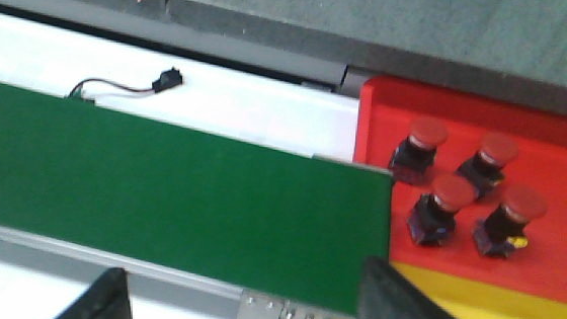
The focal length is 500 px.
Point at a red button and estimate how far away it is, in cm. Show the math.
Position in the image: (456, 193)
Edge pixels: (443, 175), (463, 206)
Size in pixels = sqrt((463 - 443)**2 + (206 - 175)**2) = 37 px
Actual size ~ 3.2 cm
Depth = focal length * actual size / size in pixels = 500 * 3.2 / 37 = 43.2 cm
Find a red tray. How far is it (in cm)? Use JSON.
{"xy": [390, 100], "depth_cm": 61.0}
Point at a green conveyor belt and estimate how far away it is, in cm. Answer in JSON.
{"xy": [248, 216], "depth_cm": 42.0}
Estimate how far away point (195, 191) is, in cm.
43.0
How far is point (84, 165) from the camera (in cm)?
43.5
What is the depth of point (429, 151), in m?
0.497
